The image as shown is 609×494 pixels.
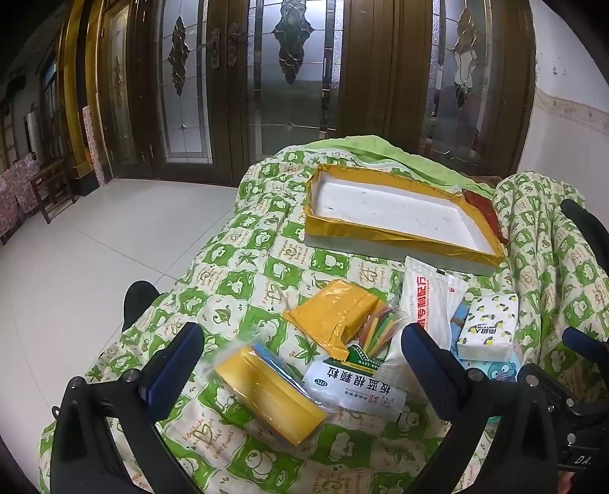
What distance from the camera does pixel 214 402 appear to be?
0.141 meters

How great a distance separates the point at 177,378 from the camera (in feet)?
0.238

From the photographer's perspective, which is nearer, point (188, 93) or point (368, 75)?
point (368, 75)

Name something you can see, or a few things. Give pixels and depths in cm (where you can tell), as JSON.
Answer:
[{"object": "red packet", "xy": [485, 212]}, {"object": "blue tissue pack", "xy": [490, 370]}, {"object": "white tissue pack", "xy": [488, 326], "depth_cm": 15.1}, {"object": "tray", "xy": [380, 232], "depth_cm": 25.0}]

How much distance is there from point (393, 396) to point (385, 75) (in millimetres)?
1180

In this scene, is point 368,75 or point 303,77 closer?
point 368,75

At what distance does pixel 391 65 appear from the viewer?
74.7 cm

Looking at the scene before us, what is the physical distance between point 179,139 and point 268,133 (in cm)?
72.8

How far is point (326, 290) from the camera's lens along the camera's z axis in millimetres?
217

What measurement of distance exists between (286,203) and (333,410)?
289mm

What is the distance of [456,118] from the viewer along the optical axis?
31.59 inches

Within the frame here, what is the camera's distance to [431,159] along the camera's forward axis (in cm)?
98.7

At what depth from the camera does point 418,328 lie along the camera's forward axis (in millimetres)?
97

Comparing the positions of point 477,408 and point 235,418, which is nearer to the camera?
point 477,408

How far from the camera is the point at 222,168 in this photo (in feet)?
4.637

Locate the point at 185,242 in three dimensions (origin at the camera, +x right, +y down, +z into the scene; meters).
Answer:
(-0.570, -0.067, 1.034)

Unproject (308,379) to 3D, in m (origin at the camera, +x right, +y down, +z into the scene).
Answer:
(0.004, 0.100, 0.171)

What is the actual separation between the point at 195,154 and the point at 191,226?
0.645 metres
